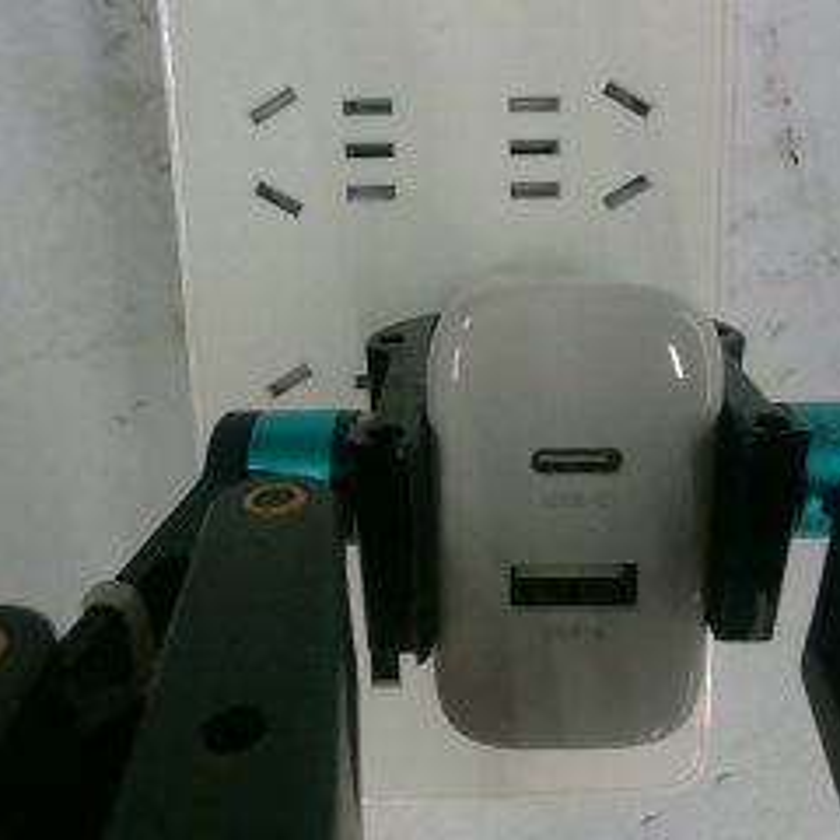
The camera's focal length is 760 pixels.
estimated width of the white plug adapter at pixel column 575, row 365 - 0.032 meters
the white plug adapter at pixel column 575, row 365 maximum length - 0.059 meters
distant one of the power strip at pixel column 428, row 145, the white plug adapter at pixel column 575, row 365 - The power strip
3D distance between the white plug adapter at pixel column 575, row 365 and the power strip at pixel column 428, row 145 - 0.049 meters
